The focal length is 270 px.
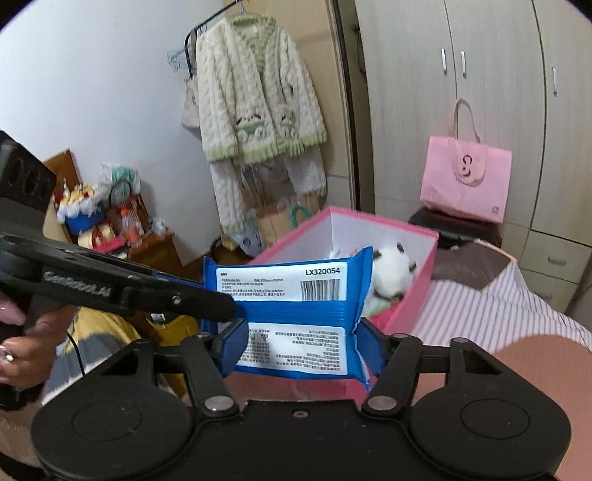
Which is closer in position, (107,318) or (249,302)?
(249,302)

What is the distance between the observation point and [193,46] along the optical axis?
3.467ft

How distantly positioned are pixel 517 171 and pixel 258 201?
1.397m

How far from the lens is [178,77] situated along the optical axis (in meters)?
1.176

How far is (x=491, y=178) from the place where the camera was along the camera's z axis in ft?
2.376

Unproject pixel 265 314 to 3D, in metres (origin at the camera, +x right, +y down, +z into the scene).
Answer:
(-0.020, 0.031, 0.157)

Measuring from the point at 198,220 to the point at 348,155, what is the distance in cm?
97.9

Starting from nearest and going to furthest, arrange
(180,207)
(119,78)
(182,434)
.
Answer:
(182,434), (119,78), (180,207)

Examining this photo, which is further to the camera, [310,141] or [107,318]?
[310,141]

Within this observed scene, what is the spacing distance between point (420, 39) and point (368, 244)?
0.848m

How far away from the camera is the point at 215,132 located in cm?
89.2

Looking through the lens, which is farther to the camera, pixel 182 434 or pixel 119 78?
pixel 119 78

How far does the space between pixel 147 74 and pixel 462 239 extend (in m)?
1.648

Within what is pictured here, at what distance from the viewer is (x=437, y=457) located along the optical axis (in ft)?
0.116

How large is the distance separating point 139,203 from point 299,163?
825mm

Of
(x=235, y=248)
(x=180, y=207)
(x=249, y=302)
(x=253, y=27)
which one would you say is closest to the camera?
(x=249, y=302)

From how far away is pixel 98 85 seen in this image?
0.873 meters

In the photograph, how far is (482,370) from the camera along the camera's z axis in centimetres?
6.8

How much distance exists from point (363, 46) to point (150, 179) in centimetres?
124.1

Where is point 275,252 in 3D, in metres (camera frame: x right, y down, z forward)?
(-0.036, -0.013, 0.406)

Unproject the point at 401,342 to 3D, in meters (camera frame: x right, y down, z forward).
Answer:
(0.037, 0.030, 0.093)

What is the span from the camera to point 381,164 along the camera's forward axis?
106.5 cm

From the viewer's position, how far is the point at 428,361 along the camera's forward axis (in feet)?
0.269
